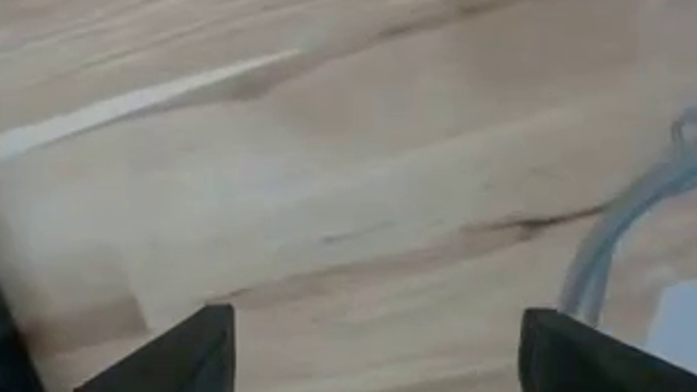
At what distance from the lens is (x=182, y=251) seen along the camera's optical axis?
296mm

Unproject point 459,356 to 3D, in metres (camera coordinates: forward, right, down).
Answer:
(0.279, 0.041, 0.060)

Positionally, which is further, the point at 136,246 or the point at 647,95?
the point at 136,246

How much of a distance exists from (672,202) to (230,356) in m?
0.19

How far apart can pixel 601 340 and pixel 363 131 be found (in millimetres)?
180

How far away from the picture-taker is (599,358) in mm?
86

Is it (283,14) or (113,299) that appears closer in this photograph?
(283,14)

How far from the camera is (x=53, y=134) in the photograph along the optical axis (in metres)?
0.30

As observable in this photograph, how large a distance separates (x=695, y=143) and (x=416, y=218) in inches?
3.69

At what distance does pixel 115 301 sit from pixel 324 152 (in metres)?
0.12

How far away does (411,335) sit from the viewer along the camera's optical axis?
0.28m

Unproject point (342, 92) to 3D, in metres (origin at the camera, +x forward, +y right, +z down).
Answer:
(0.263, -0.002, -0.036)

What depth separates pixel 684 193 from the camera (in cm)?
24.5

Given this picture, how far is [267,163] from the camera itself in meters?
0.28

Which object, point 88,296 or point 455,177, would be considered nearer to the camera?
point 455,177

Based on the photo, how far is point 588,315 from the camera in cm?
26.3

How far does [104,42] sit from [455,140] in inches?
5.40

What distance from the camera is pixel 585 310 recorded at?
263 mm

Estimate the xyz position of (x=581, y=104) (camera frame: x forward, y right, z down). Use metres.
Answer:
(0.246, 0.075, -0.030)

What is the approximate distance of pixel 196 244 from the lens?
0.961ft
